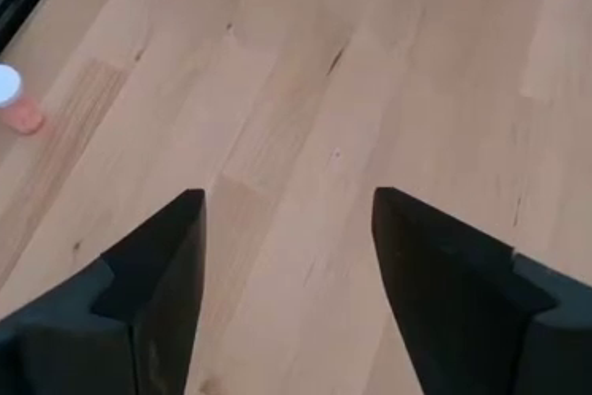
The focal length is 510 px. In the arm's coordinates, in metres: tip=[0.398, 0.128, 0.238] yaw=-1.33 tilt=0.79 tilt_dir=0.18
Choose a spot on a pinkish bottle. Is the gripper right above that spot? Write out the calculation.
Pinkish bottle: pixel (0, 81)
Going straight down, the gripper lands at: (246, 311)
Error right in the image ≈ -0.157 m
Error up in the image ≈ 0.125 m
Image right, in the arm's axes = (cos(yaw), sin(yaw)) = (cos(-1.33), sin(-1.33)) = (0.238, -0.971)
Image up, in the arm's axes = (-sin(yaw), cos(yaw)) = (0.971, 0.238)
Move = error right × image right + error up × image up = -0.157 × (0.238, -0.971) + 0.125 × (0.971, 0.238) = (0.084, 0.182) m
New position = tip + move = (0.398, 0.128) + (0.084, 0.182) = (0.482, 0.310) m
Distance to move = √(0.084² + 0.182²) = 0.200 m
Lined up (within 0.02 m)? 0.200 ≥ 0.02, so no
